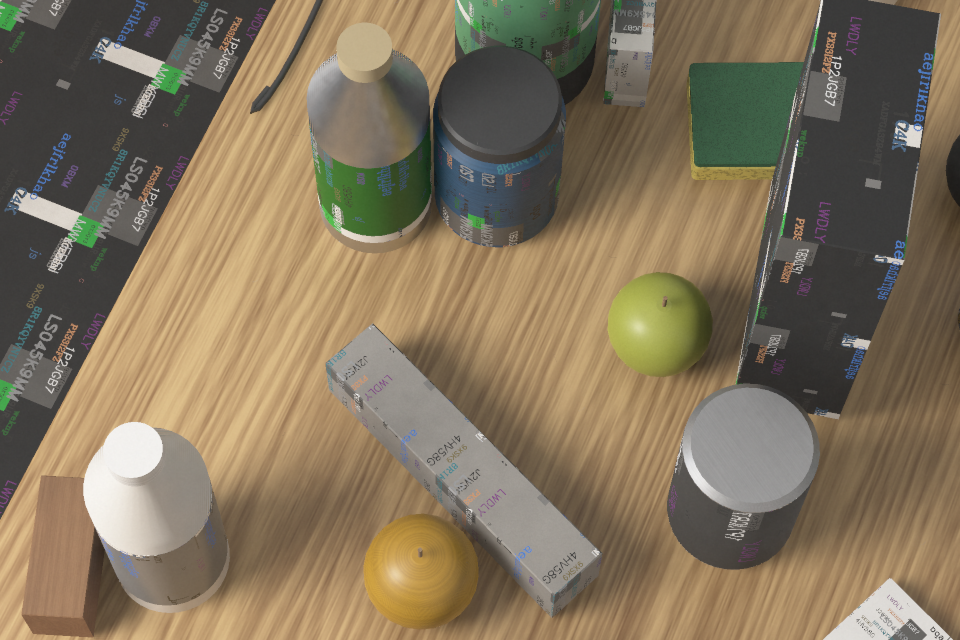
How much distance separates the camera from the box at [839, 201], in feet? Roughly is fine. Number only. 4
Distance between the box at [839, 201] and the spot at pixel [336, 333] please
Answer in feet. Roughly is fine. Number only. 1
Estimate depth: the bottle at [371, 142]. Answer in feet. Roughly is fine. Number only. 4
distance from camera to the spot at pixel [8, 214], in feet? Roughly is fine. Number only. 8
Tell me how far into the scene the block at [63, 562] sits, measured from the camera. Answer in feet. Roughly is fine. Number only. 4
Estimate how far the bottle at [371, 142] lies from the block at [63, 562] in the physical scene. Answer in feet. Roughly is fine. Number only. 1
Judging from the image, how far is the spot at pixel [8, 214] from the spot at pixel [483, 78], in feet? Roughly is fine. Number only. 4
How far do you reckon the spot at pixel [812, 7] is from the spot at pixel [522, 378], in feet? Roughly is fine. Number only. 1
